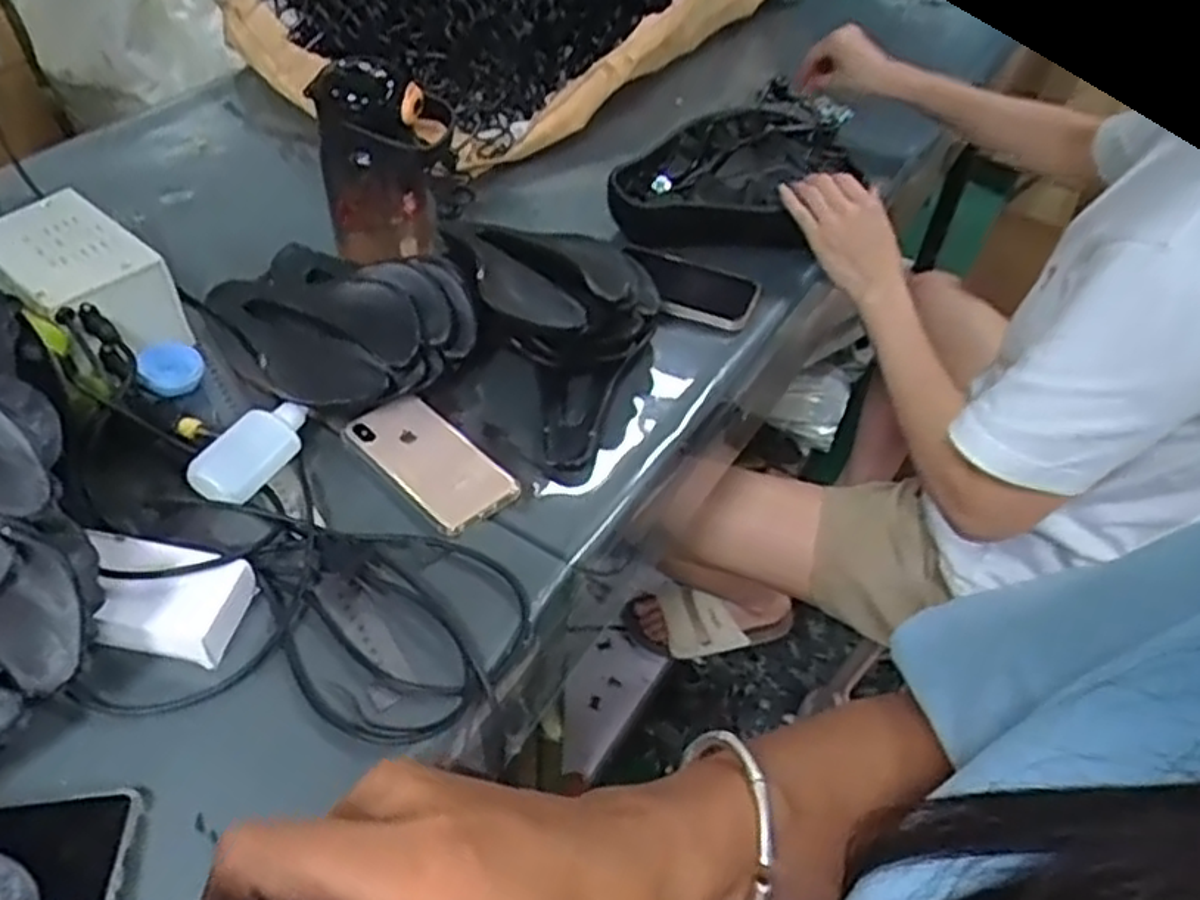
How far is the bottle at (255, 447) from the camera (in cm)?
64.1
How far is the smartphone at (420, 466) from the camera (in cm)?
66.5
